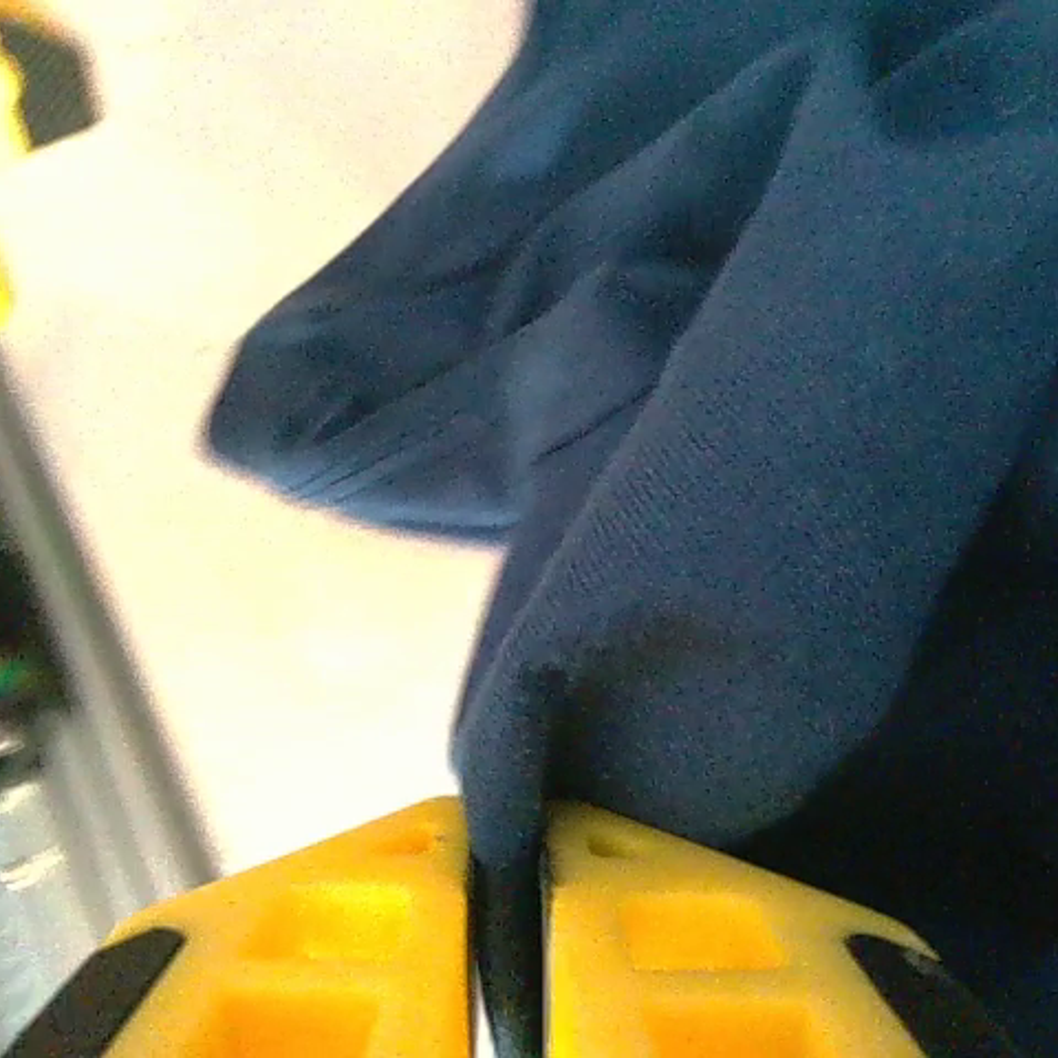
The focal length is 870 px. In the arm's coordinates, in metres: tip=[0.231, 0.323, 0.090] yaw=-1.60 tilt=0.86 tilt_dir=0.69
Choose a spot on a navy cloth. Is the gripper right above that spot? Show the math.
Navy cloth: pixel (856, 397)
Where the gripper would land: (766, 766)
Offset right in the picture ≈ 0.036 m
Offset up in the picture ≈ 0.046 m
Picture right, in the arm's axes = (cos(yaw), sin(yaw)) = (cos(-1.60), sin(-1.60)) = (-0.029, -1.000)
Picture up, in the arm's axes = (-sin(yaw), cos(yaw)) = (1.000, -0.029)
Move = offset right × picture right + offset up × picture up = 0.036 × (-0.029, -1.000) + 0.046 × (1.000, -0.029) = (0.045, -0.037) m
Target = tip + move = (0.231, 0.323) + (0.045, -0.037) = (0.276, 0.286) m
Length of the move = √(0.045² + (-0.037)²) = 0.058 m
Lined up (within 0.02 m)? 0.058 ≥ 0.02, so no
